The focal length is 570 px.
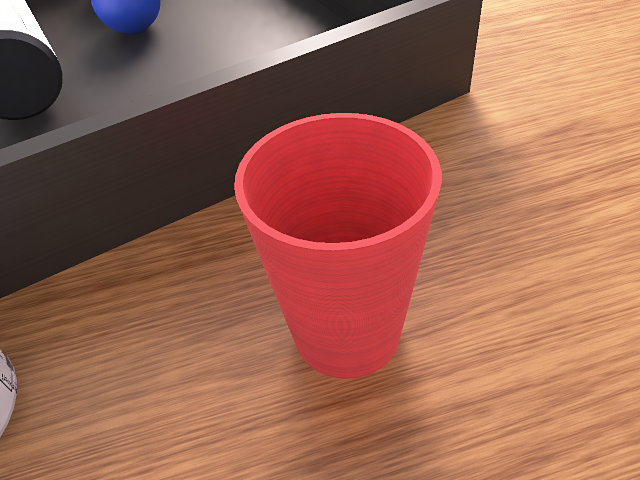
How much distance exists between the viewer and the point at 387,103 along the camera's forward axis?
0.369m

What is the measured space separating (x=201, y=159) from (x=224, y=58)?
17.2cm

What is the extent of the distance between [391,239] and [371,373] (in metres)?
0.101

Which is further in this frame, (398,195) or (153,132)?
(153,132)

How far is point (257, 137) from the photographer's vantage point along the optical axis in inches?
12.99

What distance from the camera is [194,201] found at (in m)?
0.335

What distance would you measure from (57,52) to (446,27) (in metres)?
0.331

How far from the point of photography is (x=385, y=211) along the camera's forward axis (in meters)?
0.246

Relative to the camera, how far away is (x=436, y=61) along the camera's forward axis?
36.9 cm

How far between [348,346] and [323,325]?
0.063 feet

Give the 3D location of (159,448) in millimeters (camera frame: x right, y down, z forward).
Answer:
(-69, 89, 242)

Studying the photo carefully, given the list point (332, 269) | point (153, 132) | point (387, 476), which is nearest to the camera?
point (332, 269)

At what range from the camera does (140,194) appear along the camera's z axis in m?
0.312

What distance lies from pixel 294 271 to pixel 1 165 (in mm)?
161

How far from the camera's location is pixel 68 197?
0.950ft

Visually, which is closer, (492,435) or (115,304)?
(492,435)

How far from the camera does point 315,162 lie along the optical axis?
0.237m

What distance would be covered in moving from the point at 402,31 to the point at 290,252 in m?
0.209

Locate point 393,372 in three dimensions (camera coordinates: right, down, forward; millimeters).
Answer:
(34, 61, 259)

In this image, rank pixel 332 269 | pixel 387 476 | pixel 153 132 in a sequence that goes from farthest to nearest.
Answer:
1. pixel 153 132
2. pixel 387 476
3. pixel 332 269

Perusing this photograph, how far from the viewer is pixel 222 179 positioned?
336 millimetres

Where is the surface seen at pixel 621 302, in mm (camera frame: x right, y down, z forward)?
(147, 30, 276)

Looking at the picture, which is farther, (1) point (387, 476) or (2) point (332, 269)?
(1) point (387, 476)
